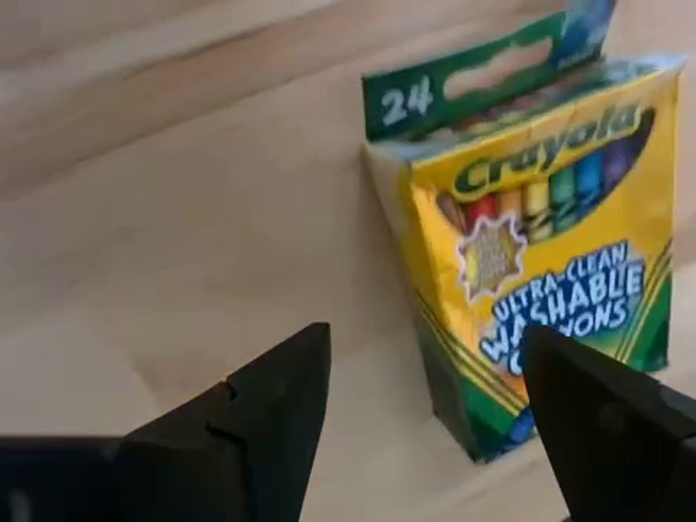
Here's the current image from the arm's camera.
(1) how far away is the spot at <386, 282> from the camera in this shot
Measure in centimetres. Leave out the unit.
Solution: 15.3
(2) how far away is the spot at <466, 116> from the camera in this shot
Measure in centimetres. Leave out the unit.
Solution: 13.3
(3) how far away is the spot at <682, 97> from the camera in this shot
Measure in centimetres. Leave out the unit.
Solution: 15.8
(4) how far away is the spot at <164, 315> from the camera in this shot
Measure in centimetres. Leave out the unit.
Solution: 13.7
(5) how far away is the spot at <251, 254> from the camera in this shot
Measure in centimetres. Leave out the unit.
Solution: 13.6
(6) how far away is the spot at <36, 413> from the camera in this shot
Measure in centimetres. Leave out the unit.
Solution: 13.8
